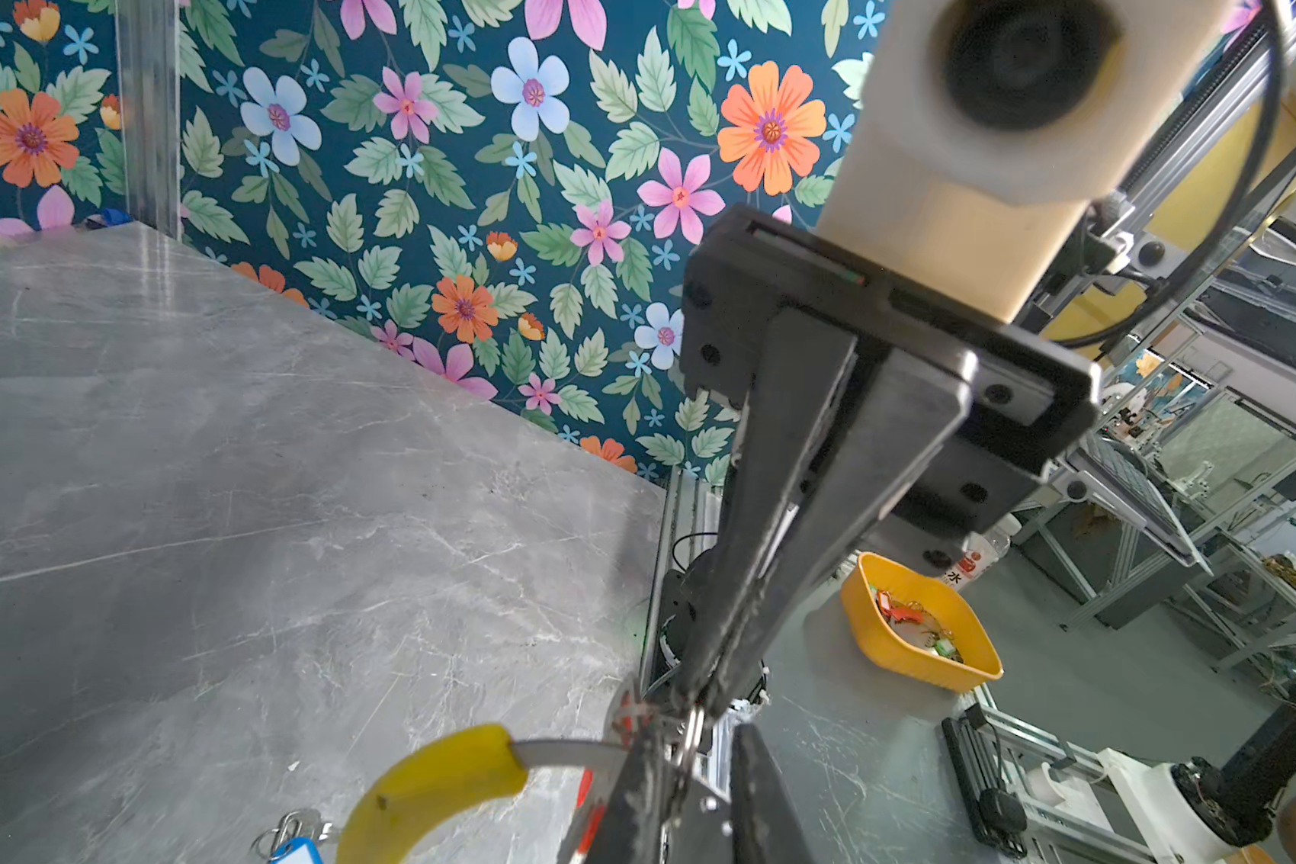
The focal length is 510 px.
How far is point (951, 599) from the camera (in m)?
0.846
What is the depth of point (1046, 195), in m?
0.074
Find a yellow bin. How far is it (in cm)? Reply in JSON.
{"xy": [978, 659], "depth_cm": 77.9}
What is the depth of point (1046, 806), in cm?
68.3
